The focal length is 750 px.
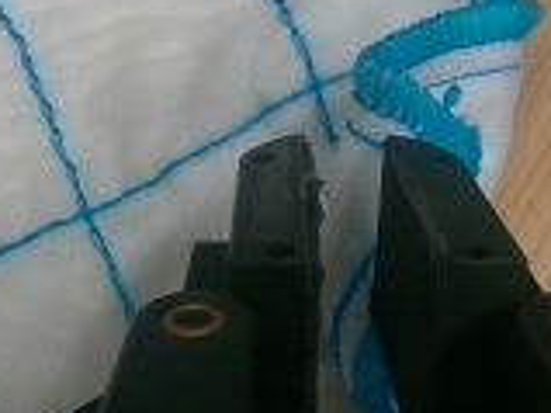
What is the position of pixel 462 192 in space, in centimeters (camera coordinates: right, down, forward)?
(2.2, -0.2, 8.9)

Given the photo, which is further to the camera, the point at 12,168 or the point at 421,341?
the point at 12,168

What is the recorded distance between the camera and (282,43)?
5.41 inches

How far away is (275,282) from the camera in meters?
0.077

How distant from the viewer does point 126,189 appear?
12.8 centimetres

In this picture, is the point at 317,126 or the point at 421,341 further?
the point at 317,126

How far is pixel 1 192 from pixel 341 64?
0.061m

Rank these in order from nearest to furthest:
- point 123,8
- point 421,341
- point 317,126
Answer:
point 421,341, point 317,126, point 123,8

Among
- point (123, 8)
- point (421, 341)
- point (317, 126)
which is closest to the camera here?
point (421, 341)

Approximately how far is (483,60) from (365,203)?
38 mm

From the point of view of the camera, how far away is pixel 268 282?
77 mm

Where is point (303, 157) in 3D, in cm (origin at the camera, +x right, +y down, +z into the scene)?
(0.4, -0.6, 9.9)

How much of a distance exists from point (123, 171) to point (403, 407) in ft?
0.216

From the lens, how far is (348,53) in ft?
0.418

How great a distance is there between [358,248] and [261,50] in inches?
1.92

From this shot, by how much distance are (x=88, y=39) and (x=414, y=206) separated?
0.263 ft

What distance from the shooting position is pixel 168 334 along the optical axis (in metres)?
0.070

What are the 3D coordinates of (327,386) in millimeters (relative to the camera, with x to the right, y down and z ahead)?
(7, 23, 98)

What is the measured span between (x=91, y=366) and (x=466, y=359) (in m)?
0.061

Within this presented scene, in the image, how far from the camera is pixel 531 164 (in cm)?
13.7

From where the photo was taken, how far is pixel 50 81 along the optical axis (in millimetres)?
136

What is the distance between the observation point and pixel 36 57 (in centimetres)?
13.8

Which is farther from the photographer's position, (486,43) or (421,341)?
(486,43)
